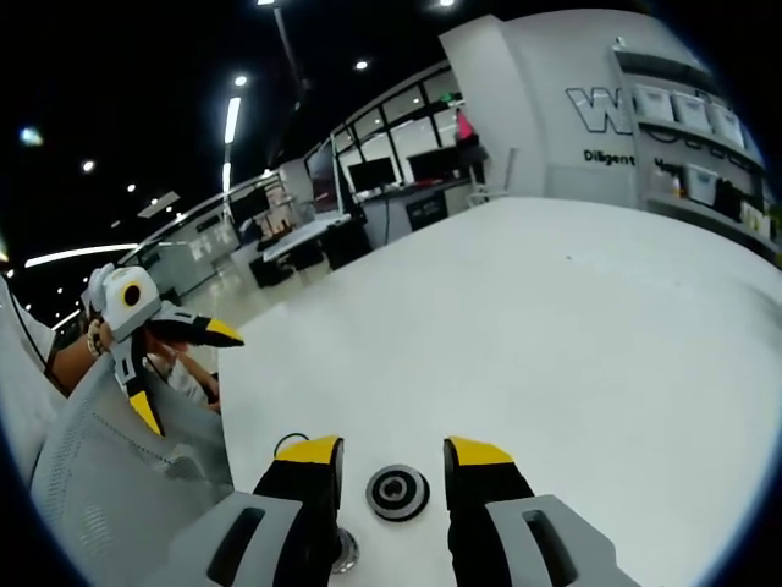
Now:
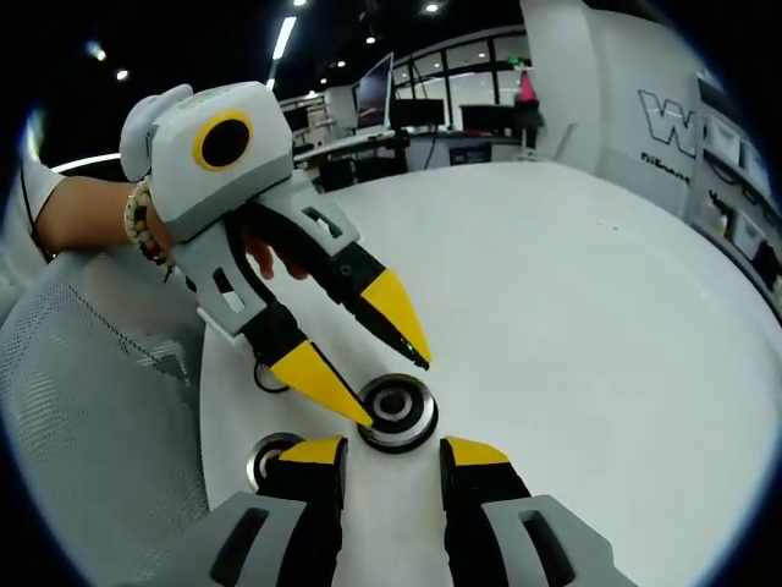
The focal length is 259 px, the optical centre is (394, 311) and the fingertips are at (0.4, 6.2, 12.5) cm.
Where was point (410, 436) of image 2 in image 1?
[410, 509]
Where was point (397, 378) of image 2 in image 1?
[394, 469]
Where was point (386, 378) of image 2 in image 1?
[385, 471]
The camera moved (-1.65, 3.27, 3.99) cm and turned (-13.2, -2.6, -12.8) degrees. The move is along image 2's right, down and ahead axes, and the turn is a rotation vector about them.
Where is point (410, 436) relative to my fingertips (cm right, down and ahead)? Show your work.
In image 1: (410, 509)
Lens distortion: too large to triangulate
Estimated depth ≈ 11.2 cm
Right of the camera ≈ 0.8 cm
Down from the camera ≈ 5.9 cm
From the fingertips = (right, down, depth) - fingertips = (0.8, 5.9, 11.2) - (0.4, 6.2, 12.5) = (0.4, -0.3, -1.3) cm
Between the fingers? yes
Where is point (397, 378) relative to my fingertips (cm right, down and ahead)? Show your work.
In image 1: (394, 469)
Lens distortion: too large to triangulate
Estimated depth ≈ 13.5 cm
Right of the camera = (x - centre x) × depth / focal length = (397 - 394) × 13.5 / 259 = 0.2 cm
Down from the camera = (y - centre y) × depth / focal length = (378 - 311) × 13.5 / 259 = 3.5 cm
From the fingertips = (right, down, depth) - fingertips = (0.2, 3.5, 13.5) - (0.4, 6.2, 12.5) = (-0.2, -2.7, 1.0) cm
Between the fingers? no
